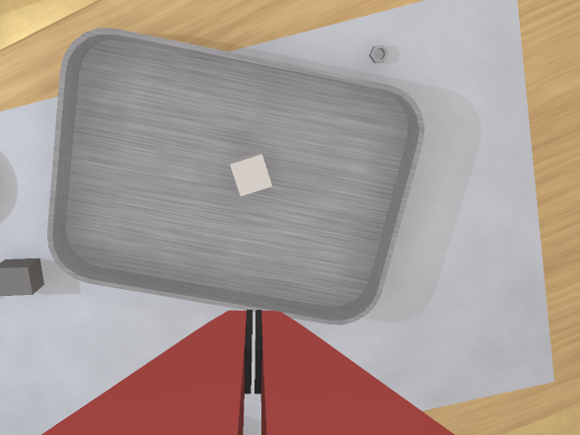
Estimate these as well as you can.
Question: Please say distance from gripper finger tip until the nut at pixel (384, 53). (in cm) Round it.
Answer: 35 centimeters

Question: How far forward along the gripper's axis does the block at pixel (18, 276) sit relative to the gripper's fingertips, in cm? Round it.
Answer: 29 centimeters

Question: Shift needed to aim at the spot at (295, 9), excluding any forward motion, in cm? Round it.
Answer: right: 3 centimeters, then up: 11 centimeters

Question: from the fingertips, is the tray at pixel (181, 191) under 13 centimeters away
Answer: no

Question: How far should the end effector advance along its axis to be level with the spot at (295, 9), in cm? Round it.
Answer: 33 centimeters

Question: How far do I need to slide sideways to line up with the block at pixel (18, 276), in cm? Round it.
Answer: left: 21 centimeters

